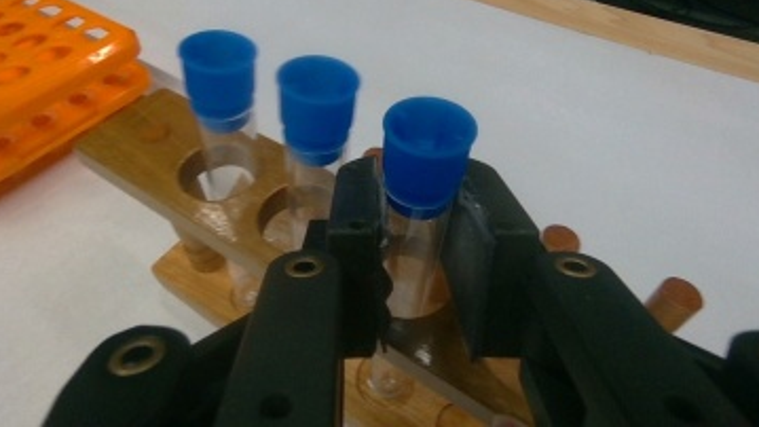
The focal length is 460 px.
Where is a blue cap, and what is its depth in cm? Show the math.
Pixel: (428, 125)
Opposite edges: (430, 98), (430, 216)
Size in pixels = 216 - 98 = 118 px
Actual size ≈ 2.0 cm
Depth = focal length * actual size / size in pixels = 460 * 2.0 / 118 = 7.8 cm
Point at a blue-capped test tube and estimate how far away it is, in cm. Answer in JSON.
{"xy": [316, 79], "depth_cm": 9.2}
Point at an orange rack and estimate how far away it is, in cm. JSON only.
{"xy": [30, 66], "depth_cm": 22.7}
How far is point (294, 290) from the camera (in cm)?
6.5
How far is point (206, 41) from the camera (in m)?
0.100
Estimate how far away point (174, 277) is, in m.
0.184
